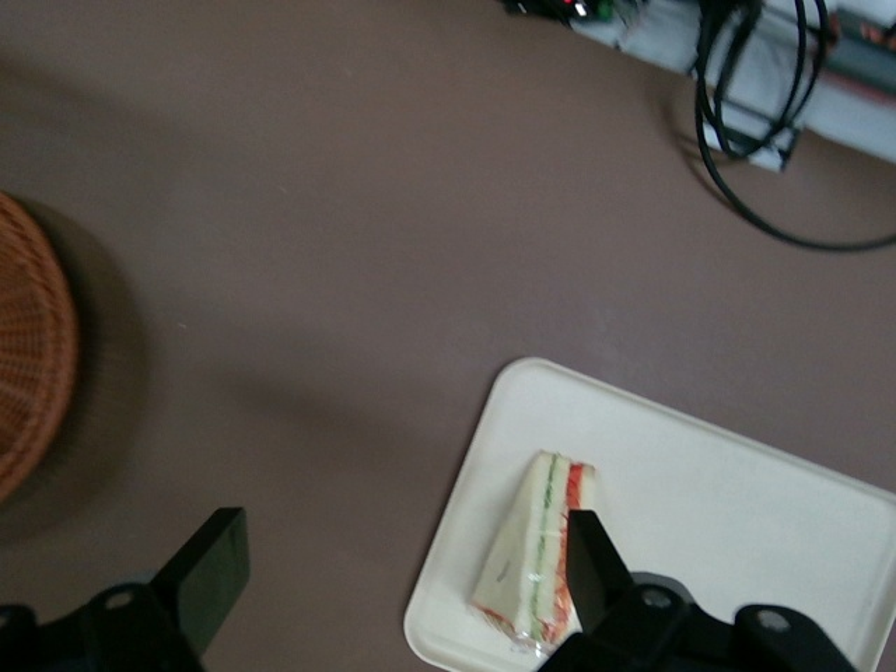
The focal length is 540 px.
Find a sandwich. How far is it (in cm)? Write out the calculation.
Position in the image: (539, 553)
Edges: (509, 636), (578, 464)
Size in pixels = sqrt((578 - 509)**2 + (636 - 464)**2) = 185 px
Real size ~ 14.3 cm
Distance = focal length * real size / size in pixels = 540 * 14.3 / 185 = 41.7 cm
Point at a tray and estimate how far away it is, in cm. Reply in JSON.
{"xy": [728, 520], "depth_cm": 45.1}
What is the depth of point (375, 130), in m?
0.454
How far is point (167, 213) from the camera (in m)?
0.451
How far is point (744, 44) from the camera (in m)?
0.445
